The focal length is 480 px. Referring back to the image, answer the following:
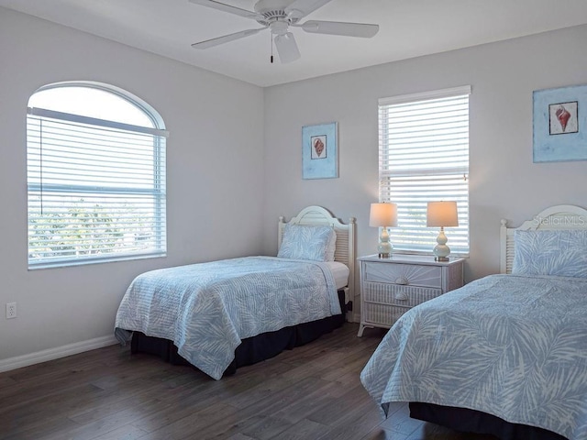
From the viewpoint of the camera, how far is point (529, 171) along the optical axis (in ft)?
13.1

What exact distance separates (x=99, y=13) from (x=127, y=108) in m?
0.98

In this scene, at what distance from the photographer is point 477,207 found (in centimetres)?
423

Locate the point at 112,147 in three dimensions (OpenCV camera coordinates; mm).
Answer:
(-1574, -634, 4211)

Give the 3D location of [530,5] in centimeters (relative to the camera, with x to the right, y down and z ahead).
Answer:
(166, -150, 340)

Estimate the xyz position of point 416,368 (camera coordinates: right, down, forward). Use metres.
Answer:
(0.62, 0.74, 2.42)

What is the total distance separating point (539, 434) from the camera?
6.98 feet

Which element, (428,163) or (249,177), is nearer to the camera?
(428,163)

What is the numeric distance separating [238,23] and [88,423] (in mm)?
2889

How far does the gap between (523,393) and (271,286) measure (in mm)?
2088

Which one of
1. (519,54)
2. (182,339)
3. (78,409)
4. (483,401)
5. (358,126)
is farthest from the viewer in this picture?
(358,126)

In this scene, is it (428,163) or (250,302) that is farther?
(428,163)

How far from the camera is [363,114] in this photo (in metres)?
4.90

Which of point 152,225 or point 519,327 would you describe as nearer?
point 519,327

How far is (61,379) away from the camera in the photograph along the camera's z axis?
3.29 m

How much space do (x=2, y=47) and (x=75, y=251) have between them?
5.23ft

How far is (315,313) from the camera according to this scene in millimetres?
4215

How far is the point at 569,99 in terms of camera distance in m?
3.81

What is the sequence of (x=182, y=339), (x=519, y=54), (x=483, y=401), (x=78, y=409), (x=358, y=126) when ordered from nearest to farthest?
1. (x=483, y=401)
2. (x=78, y=409)
3. (x=182, y=339)
4. (x=519, y=54)
5. (x=358, y=126)

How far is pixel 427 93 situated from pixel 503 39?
0.75 meters

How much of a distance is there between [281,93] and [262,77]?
1.15 ft

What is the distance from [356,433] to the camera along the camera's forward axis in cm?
251

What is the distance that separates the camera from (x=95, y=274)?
4035mm
